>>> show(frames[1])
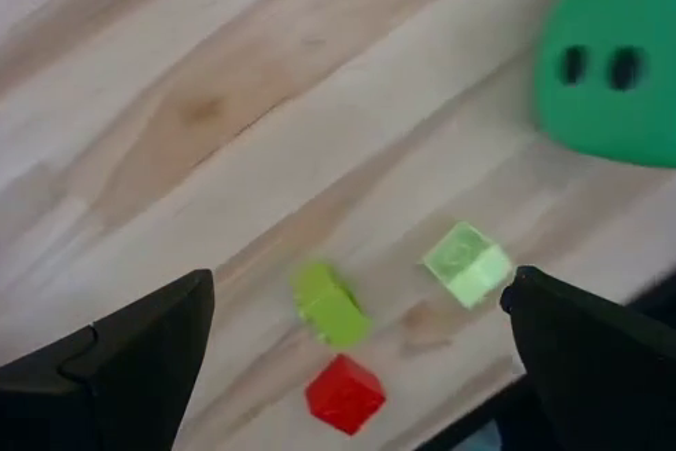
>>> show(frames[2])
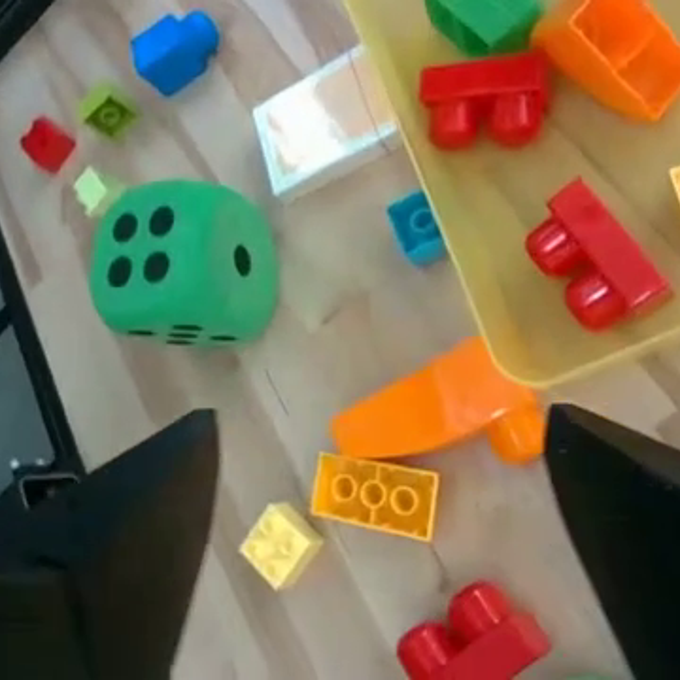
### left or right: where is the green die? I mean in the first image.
Right

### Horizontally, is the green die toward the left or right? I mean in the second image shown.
Left

